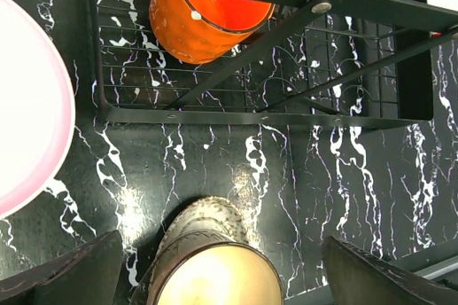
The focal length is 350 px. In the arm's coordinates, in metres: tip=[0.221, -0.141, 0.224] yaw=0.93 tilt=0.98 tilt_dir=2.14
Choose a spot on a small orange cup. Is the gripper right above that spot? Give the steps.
Small orange cup: at (198, 25)
Going straight down, the gripper lands at: (124, 221)
Error right in the image ~ 0.034 m
Error up in the image ~ 0.157 m
Image right, in the arm's axes = (cos(yaw), sin(yaw)) = (cos(0.93), sin(0.93)) = (0.598, 0.802)
Image up, in the arm's axes = (-sin(yaw), cos(yaw)) = (-0.802, 0.598)
Move = error right * image right + error up * image up = 0.034 * (0.598, 0.802) + 0.157 * (-0.802, 0.598) = (-0.106, 0.121) m
New position = tip + move = (0.221, -0.141) + (-0.106, 0.121) = (0.115, -0.020) m
Length of the move = sqrt((-0.106)**2 + 0.121**2) = 0.161 m
Lined up (within 0.02 m)? 0.161 >= 0.02, so no
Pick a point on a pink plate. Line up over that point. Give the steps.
Pink plate: at (8, 87)
Going straight down, the gripper lands at: (124, 221)
Error right in the image ~ -0.101 m
Error up in the image ~ 0.113 m
Image right, in the arm's axes = (cos(yaw), sin(yaw)) = (cos(0.93), sin(0.93)) = (0.598, 0.802)
Image up, in the arm's axes = (-sin(yaw), cos(yaw)) = (-0.802, 0.598)
Move = error right * image right + error up * image up = -0.101 * (0.598, 0.802) + 0.113 * (-0.802, 0.598) = (-0.151, -0.013) m
New position = tip + move = (0.221, -0.141) + (-0.151, -0.013) = (0.070, -0.154) m
Length of the move = sqrt((-0.151)**2 + (-0.013)**2) = 0.152 m
Lined up to begin with (within 0.02 m)? 0.152 >= 0.02, so no
